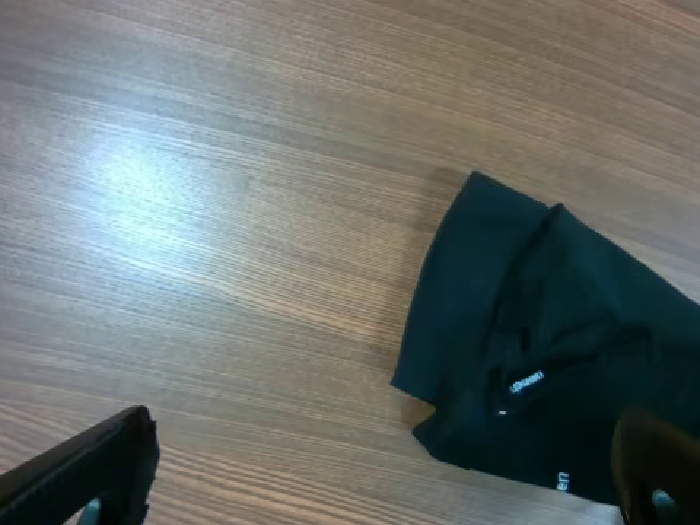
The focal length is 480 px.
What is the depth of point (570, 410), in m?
0.382
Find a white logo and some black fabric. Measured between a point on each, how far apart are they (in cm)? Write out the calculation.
White logo: pixel (522, 384), depth ≈ 37.4 cm
Black fabric: pixel (549, 320), depth ≈ 37.3 cm
Difference across the image ≈ 5.5 cm
Depth difference = 37.4 − 37.3 = 0.1 cm
Straight-line distance = √(difference across the image² + depth difference²) = √(5.5² + 0.1²) = 5.5 cm
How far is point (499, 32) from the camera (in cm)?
42.1
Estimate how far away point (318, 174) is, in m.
0.393
